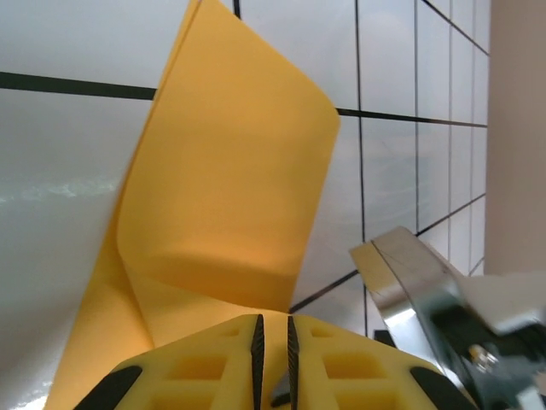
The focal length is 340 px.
what depth is the spot at [120, 194] at
Round it. 0.10 metres
Can you tell how far the spot at [138, 12] is from the camera? Round it. 0.11 metres
Depth check: is the spot at [267, 305] in front of the spot at [438, 341] from the camera's point of view? Write 1 for yes and 0 for no. 0
Camera-to-spot at [543, 217] range? Round it. 0.52 metres
